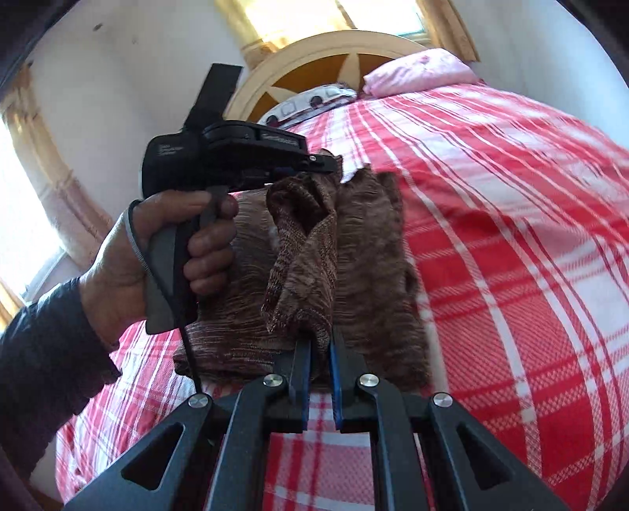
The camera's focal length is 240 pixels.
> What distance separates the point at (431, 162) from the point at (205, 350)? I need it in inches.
12.7in
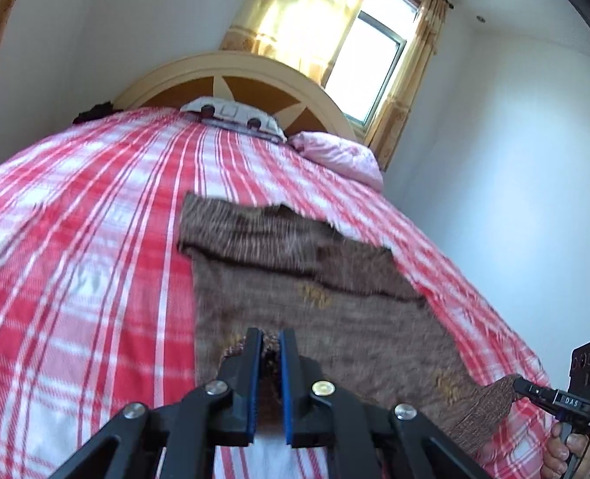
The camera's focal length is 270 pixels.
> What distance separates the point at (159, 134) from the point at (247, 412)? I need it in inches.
39.5in
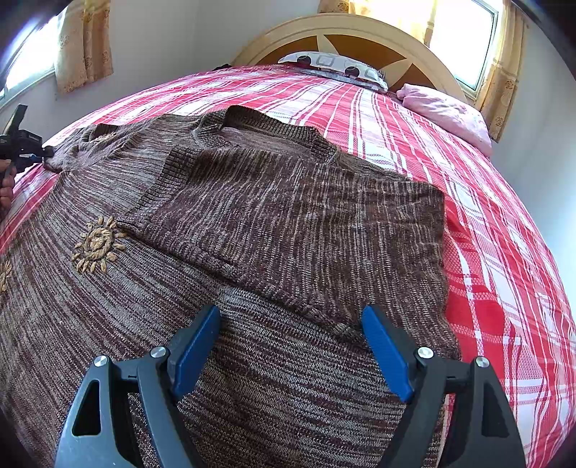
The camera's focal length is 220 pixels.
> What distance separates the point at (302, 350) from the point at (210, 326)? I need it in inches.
1.7in
